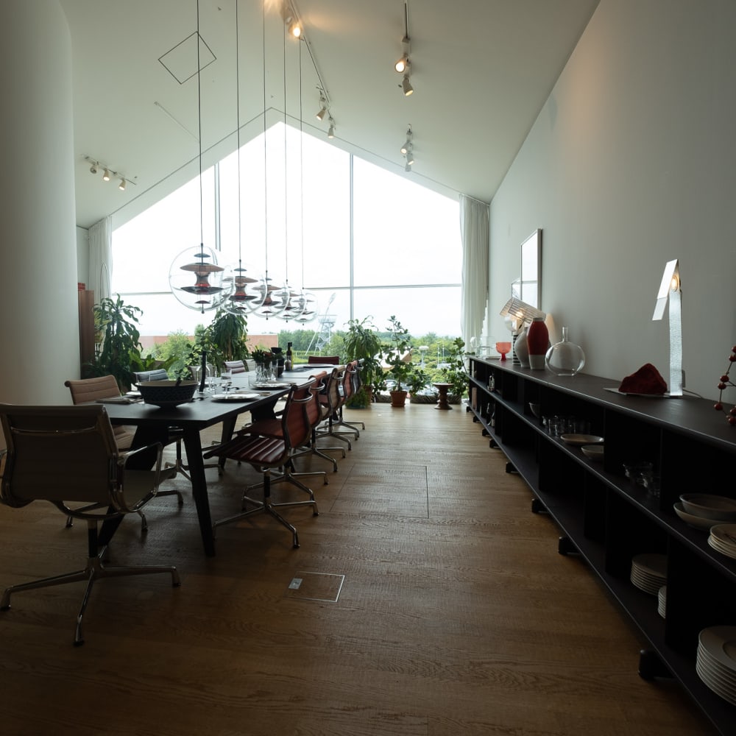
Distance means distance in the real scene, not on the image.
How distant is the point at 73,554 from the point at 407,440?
10.9 ft

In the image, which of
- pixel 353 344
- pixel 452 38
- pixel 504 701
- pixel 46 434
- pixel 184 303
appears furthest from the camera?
pixel 353 344

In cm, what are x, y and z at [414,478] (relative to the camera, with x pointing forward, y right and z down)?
(361, 37, 89)

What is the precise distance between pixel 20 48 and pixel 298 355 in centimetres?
564

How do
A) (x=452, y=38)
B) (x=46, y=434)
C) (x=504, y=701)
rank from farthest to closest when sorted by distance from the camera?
(x=452, y=38)
(x=46, y=434)
(x=504, y=701)

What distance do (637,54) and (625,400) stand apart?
2057 mm

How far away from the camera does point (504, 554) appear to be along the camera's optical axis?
91.2 inches

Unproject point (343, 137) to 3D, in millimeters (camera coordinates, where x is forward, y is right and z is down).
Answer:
(7445, -410, -3837)

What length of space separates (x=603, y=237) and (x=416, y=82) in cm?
304

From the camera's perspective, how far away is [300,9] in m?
4.38

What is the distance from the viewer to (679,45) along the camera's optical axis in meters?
2.08

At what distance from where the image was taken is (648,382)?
200 centimetres

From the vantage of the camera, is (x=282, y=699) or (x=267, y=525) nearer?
(x=282, y=699)

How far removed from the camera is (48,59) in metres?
4.50

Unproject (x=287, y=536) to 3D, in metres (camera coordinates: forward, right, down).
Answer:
(2.55, -0.46, 0.96)

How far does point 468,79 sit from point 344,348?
4459 millimetres

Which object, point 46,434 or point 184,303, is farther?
point 184,303

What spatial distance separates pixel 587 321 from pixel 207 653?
123 inches

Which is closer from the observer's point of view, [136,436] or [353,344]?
[136,436]

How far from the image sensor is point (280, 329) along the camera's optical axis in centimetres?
881

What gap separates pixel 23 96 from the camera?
4156 millimetres

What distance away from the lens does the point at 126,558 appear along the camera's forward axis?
2.30 m

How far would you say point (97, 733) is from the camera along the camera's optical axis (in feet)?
4.22
